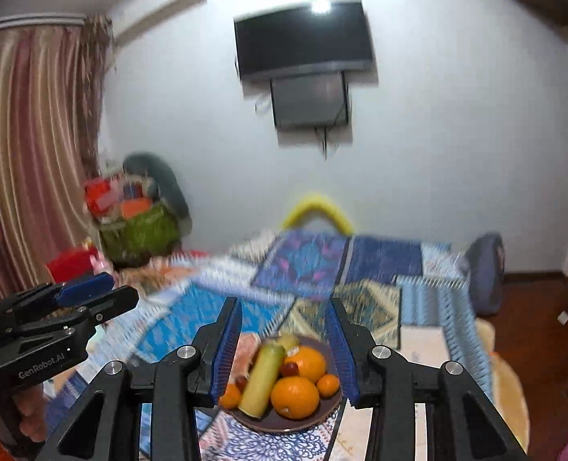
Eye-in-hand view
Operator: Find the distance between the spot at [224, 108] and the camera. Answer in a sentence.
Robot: It's roughly 1.370 metres from the lens.
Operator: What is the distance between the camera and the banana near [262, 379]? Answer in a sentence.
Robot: I'd say 0.293 metres.
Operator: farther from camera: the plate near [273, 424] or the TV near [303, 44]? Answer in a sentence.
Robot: The TV is the more distant one.
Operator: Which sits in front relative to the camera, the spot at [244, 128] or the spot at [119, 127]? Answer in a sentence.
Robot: The spot at [244, 128] sits closer.
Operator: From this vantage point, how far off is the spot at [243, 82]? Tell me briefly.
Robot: Roughly 1.278 metres from the viewpoint.
